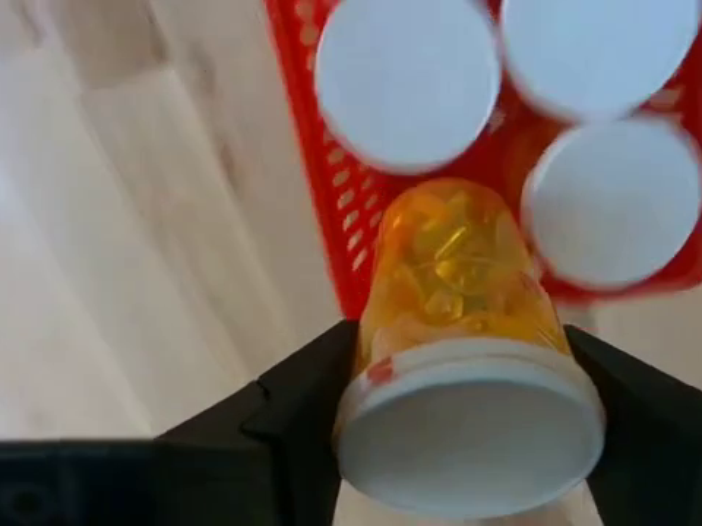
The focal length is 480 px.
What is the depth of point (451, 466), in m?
0.08
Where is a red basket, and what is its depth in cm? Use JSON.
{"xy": [353, 190], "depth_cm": 13.7}
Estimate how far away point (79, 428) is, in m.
0.24
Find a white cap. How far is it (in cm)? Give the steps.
Position in the image: (408, 66)
Edges: (316, 86), (499, 86)
Apparent size = 499 - 316 = 183 px
True size ~ 4.4 cm
Distance from the camera = focal length * true size / apparent size = 480 * 4.4 / 183 = 11.5 cm
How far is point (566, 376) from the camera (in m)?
0.07
